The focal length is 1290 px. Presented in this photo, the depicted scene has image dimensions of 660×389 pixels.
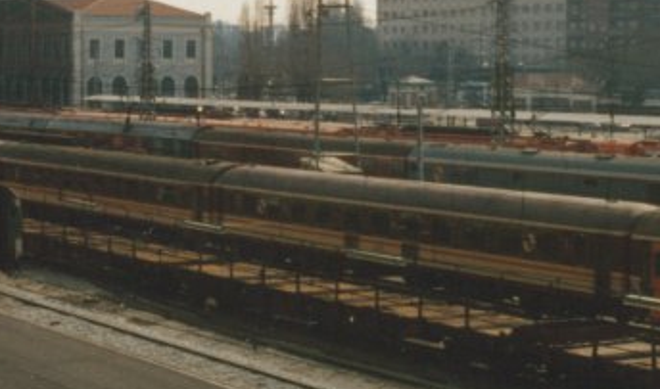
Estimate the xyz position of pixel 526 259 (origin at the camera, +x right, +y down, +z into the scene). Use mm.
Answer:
(4499, 1487, 30640)

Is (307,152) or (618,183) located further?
(307,152)

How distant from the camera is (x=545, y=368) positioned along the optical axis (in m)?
25.6

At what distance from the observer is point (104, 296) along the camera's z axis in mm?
34910

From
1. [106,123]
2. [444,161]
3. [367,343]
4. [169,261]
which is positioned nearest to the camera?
[367,343]

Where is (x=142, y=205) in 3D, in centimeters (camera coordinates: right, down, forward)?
(-613, 39, 4202)

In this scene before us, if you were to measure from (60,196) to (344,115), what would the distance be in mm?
35917

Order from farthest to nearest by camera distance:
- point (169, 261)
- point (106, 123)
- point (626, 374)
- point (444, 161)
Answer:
point (106, 123), point (444, 161), point (169, 261), point (626, 374)

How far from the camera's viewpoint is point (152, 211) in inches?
1633

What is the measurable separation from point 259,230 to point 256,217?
1.33 ft

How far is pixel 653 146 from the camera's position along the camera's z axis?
46.8m

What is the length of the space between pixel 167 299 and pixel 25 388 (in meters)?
10.9

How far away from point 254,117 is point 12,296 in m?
47.1

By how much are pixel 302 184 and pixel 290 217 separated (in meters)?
0.97

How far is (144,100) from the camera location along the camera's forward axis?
58.7 metres

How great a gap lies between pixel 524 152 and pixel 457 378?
51.8 ft

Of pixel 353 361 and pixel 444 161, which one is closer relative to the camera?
pixel 353 361

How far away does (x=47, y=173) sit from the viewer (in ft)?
151

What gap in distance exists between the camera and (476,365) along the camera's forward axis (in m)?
26.8

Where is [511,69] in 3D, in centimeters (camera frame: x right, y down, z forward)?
(761, -530, 5553)

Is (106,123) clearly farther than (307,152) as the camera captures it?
Yes

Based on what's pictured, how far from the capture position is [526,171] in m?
40.4

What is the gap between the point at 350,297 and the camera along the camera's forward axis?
30247 millimetres
